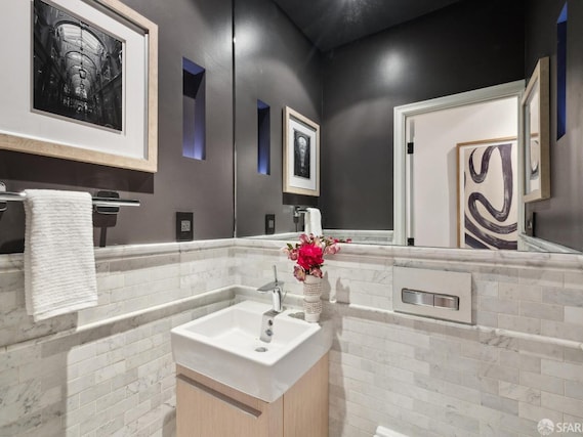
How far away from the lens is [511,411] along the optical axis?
94cm

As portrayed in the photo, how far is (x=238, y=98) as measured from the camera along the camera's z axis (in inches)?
64.6

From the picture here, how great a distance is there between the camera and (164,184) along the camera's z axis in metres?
1.25

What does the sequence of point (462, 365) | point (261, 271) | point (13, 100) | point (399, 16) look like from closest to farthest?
1. point (13, 100)
2. point (462, 365)
3. point (399, 16)
4. point (261, 271)

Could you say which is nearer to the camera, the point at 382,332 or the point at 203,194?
the point at 382,332

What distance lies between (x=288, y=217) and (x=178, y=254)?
57 cm

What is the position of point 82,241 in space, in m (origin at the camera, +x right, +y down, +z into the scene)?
(-0.69, 0.07, 0.89)

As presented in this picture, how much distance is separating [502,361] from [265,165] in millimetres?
1314

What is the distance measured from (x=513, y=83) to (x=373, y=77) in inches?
19.4

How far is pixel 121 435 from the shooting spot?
1.07 meters

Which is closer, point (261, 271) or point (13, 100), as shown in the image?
point (13, 100)

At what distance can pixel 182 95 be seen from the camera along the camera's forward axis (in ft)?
4.46

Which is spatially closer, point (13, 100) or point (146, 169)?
point (13, 100)

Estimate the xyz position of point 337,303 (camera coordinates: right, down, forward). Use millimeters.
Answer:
(198, 374, 1237)

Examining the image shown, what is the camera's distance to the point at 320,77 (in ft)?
4.40

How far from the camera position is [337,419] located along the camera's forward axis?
1246 millimetres

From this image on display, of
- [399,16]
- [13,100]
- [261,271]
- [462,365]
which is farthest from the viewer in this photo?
[261,271]

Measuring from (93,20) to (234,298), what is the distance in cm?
140

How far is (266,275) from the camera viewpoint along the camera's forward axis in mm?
1479

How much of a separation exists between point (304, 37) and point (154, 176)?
1.01 meters

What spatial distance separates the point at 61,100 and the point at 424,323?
152 cm

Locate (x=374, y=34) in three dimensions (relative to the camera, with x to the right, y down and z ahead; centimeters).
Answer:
(36, -81, 124)

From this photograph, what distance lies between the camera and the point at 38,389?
86 cm
